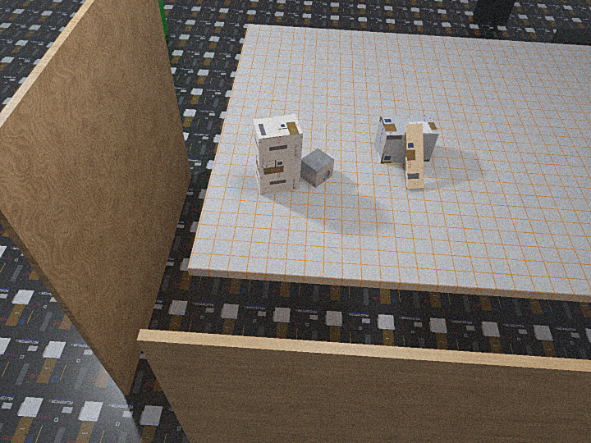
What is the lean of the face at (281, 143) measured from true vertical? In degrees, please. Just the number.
0

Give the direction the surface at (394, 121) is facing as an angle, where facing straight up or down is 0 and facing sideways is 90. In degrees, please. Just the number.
0

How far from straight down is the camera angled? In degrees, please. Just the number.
40

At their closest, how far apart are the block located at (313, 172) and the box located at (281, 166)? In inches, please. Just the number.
0.4

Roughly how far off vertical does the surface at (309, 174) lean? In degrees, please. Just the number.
0

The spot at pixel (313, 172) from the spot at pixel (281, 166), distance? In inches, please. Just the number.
3.7

